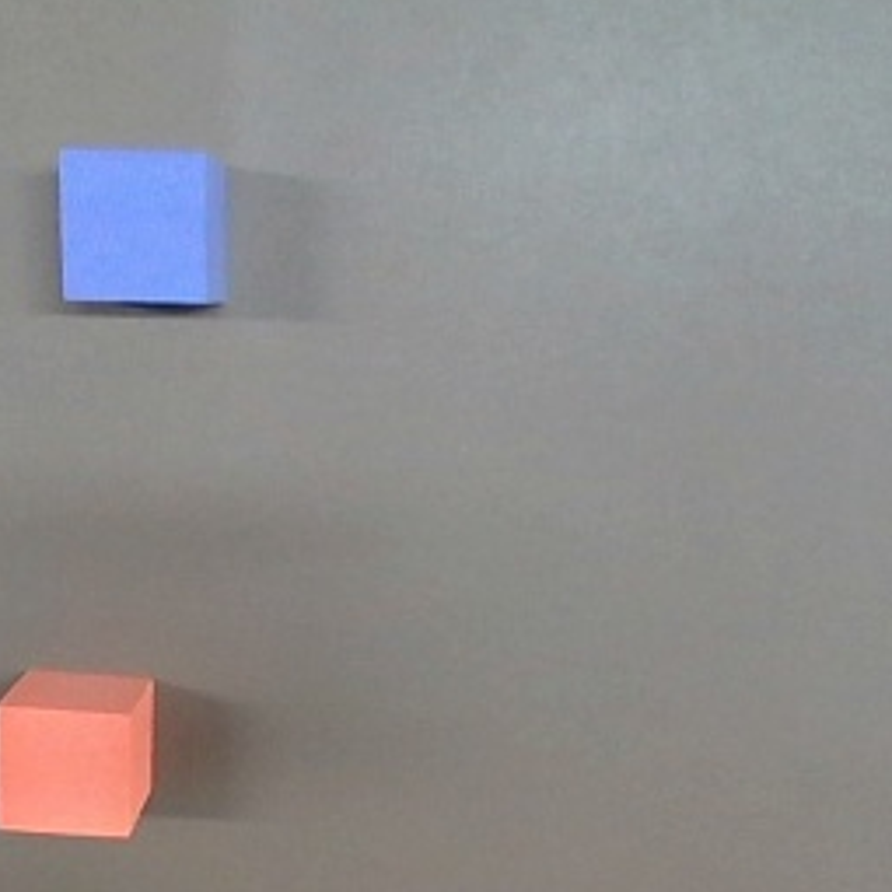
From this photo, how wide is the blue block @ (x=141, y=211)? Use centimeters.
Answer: 6.7
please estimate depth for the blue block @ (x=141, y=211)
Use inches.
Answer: 21.7
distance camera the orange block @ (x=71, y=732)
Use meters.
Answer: 0.611
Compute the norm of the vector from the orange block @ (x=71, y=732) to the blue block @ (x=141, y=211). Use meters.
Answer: 0.229
